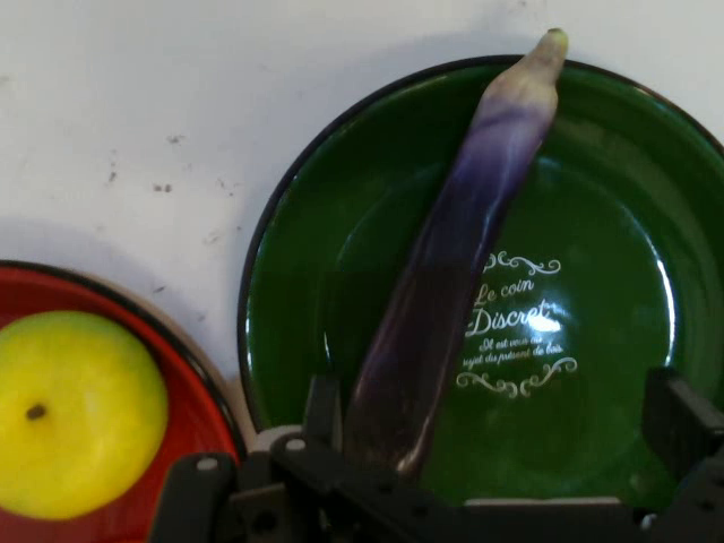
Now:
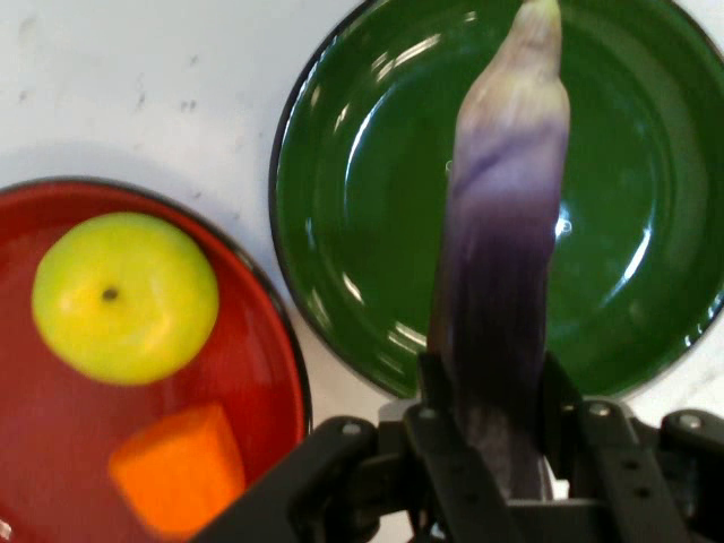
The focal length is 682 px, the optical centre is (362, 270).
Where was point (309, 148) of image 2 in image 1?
[291, 251]
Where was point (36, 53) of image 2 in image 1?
[0, 116]
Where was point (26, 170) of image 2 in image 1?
out of view
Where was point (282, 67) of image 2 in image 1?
[270, 157]
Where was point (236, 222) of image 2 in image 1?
[201, 323]
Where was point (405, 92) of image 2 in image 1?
[404, 198]
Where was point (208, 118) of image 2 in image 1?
[183, 204]
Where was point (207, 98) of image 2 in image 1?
[184, 183]
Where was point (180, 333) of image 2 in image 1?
[115, 459]
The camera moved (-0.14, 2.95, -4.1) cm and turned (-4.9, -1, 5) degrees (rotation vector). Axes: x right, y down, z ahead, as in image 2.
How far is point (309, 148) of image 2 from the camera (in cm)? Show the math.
Same point in image 1: (291, 251)
Lens distortion: small
Without the rotation = (291, 251) rotated by (4.9, 1, -5) degrees = (299, 198)
Shift in y = 198 - 148 = 50 px
Pixels from centre = 198 - 270 = -72 px
Depth = (focal length * move down - pixels from centre * move ahead) / shift = (682 * 2.95 - (-72) * (-4.1)) / 50 = (2011.9 - 295.2) / 50 = 1716.7 / 50 = 34.3 cm
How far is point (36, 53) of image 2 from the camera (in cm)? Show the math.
Same point in image 1: (0, 116)
Lens distortion: small
Without the rotation = (0, 116) rotated by (4.9, 1, -5) degrees = (-7, 88)
Shift in x = -7 - 36 = -43 px
Pixels from centre = -7 - 362 = -369 px
Depth = (focal length * move right - pixels from centre * move ahead) / shift = (682 * (-0.14) - (-369) * (-4.1)) / (-43) = (-95.48 - 1512.9) / (-43) = -1608.38 / (-43) = 37.4 cm
